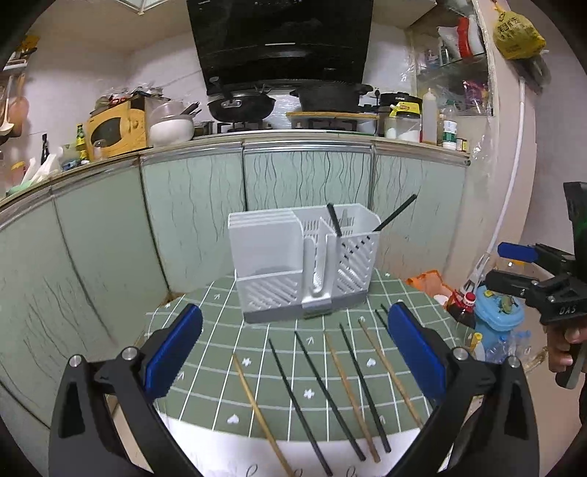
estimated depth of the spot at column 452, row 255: 0.841 m
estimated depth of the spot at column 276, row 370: 0.299 m
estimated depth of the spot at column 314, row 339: 0.353 m
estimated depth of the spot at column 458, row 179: 0.715 m
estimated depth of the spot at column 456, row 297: 0.615 m
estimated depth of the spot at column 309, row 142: 0.701 m
